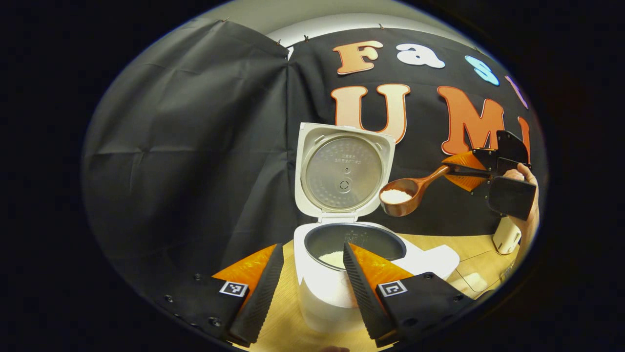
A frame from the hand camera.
Prompt: The raised lid near <344, 171> or pixel <277, 189>, which one's closer?
Response: raised lid near <344, 171>

Prompt: Find the distance between pixel <385, 254> and the camera. Use millimeters. A rough figure will do. Number only.
Response: 292

Prompt: What distance separates the raised lid near <344, 171> from pixel <385, 254>? Use millimeters. A rough figure will do. Number only.
Response: 250

Prompt: How far back from the lens is pixel <302, 268>? Use millimeters. A rough figure will do. Number only.
Response: 185

Prompt: How much more depth does pixel <297, 137> have than pixel <361, 226>? Use millimeters. A rough figure will do. Number only.
Response: 394

Prompt: distance from camera to pixel <236, 103>? Use millimeters. A rough figure will do. Number only.
Response: 529

